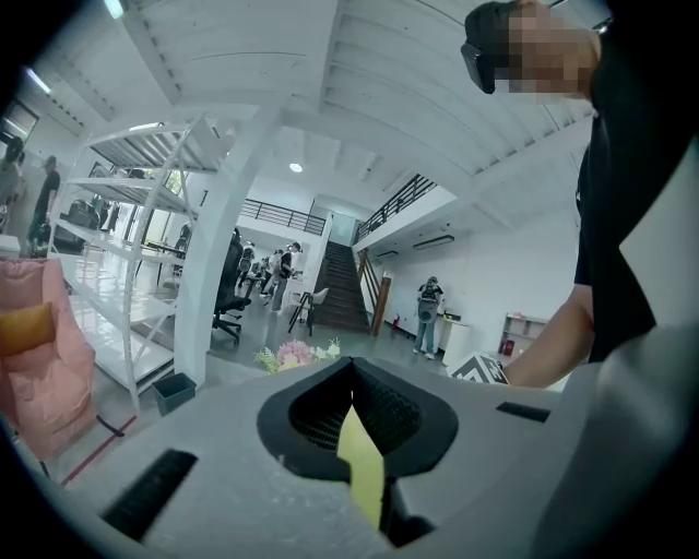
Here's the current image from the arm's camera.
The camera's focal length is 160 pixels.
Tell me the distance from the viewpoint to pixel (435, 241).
3.27 meters.

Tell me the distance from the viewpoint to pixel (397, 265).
5.29 meters.

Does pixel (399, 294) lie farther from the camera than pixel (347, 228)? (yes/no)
No.

